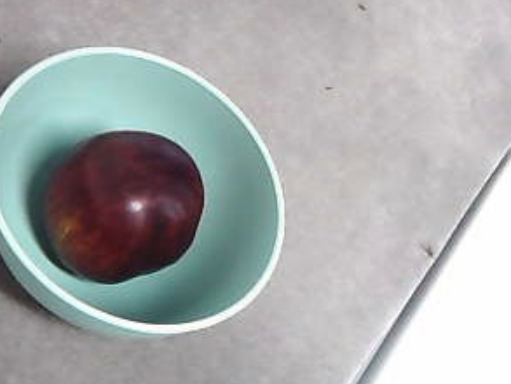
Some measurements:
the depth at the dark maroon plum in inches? Approximately 11.4 in
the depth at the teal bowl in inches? Approximately 12.9 in
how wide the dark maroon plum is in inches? Approximately 2.4 in
